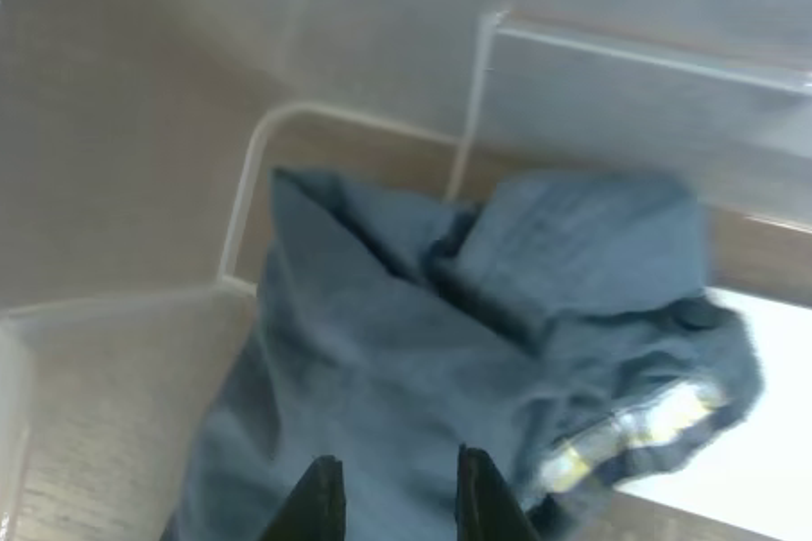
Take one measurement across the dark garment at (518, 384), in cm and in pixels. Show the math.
True span ≈ 15.2 cm
Opposite edges: (226, 384), (759, 384)
Span in the image = 759 - 226 = 533 px
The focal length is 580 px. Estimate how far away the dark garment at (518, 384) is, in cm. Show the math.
Distance from the camera = focal length × true span / span in the image = 580 × 15.2 / 533 = 16.5 cm
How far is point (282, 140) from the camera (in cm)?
21.6
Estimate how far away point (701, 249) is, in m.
0.150
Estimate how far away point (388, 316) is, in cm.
15.0
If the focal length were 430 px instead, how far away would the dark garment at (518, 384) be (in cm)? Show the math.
Distance from the camera = focal length × true span / span in the image = 430 × 15.2 / 533 = 12.3 cm
